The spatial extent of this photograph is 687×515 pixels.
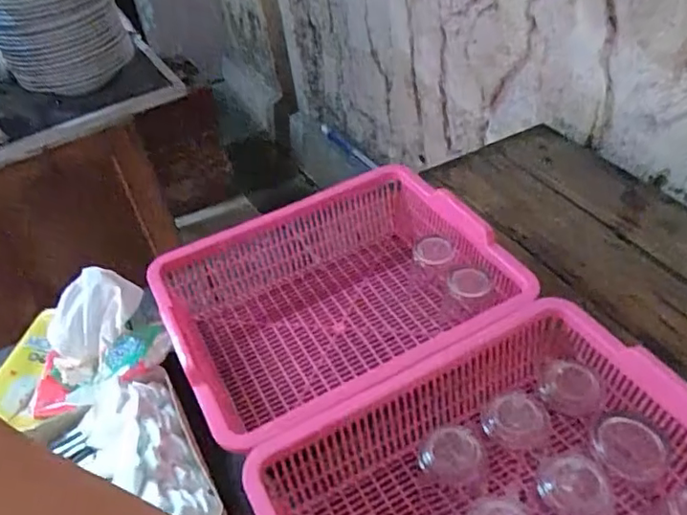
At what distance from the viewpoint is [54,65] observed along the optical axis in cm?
100.1

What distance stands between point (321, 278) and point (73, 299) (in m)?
0.324

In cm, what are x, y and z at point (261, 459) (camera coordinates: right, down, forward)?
(-7.6, 18.7, 53.7)

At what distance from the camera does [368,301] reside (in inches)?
31.52

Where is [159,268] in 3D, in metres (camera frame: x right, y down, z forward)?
(-0.234, 0.014, 0.733)

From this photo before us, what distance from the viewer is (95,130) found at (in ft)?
3.356

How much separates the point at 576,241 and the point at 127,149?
0.806 m

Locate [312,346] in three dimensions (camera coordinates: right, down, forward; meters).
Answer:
(-0.040, 0.114, 0.744)

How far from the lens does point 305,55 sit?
191.9 centimetres

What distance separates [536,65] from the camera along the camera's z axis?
1112 millimetres

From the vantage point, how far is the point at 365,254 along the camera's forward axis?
870 millimetres

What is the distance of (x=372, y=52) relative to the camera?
1534 millimetres

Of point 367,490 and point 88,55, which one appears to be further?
point 88,55

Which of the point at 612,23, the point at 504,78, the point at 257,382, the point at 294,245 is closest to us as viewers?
the point at 257,382

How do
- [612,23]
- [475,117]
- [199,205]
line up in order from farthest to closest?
[199,205]
[475,117]
[612,23]

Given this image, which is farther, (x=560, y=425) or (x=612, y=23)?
(x=612, y=23)

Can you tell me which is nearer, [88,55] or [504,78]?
[88,55]

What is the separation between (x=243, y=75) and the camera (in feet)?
7.525

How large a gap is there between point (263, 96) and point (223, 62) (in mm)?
301

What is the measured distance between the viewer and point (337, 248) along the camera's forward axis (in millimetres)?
863

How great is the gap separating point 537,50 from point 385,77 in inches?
20.15

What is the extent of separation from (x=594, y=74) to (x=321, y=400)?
0.787m

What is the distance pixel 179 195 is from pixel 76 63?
833mm
